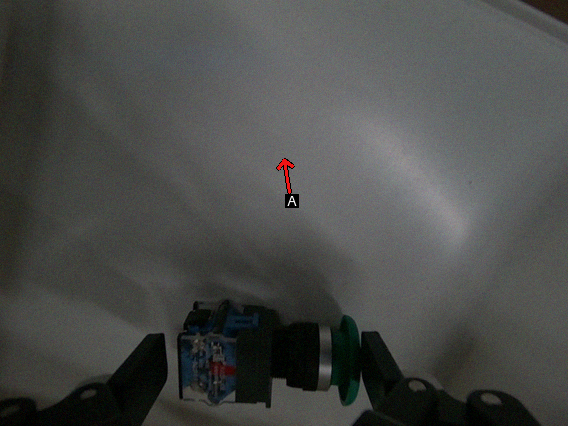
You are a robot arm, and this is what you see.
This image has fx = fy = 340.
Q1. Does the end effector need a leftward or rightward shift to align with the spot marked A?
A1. right

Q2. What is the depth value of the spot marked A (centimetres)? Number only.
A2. 14.8

